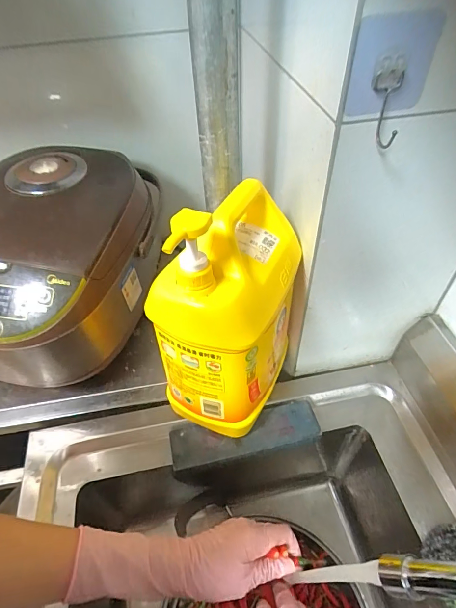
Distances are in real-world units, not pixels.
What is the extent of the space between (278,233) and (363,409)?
0.31m

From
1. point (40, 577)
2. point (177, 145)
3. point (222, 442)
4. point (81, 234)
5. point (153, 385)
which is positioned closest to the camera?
point (40, 577)

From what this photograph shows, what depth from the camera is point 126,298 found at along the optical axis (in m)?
0.52

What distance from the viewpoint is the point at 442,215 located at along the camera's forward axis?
1.293ft

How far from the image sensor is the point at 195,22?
349mm

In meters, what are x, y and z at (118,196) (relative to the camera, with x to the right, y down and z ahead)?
(-0.149, -0.146, 0.497)

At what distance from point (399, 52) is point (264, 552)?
44.4 cm

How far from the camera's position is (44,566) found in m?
0.29

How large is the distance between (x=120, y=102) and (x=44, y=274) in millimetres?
514

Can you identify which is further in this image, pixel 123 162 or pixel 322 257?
pixel 123 162

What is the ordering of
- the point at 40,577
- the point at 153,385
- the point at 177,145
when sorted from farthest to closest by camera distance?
the point at 177,145 > the point at 153,385 > the point at 40,577

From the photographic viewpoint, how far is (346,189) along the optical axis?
1.159ft

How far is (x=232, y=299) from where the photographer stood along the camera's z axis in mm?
323

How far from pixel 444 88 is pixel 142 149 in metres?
0.75

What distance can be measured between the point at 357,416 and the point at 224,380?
0.26 meters

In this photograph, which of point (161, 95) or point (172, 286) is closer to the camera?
point (172, 286)

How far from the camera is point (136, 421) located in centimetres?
54.5

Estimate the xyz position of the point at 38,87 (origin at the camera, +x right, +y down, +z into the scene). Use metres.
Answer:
(-0.318, -0.364, 0.612)

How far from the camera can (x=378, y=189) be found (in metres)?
0.36

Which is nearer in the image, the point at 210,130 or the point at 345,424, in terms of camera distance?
the point at 210,130

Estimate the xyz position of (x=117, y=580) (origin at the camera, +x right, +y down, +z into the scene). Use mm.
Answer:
(-94, 237, 314)

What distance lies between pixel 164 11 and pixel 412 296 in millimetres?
487

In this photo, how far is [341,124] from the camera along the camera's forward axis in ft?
1.00
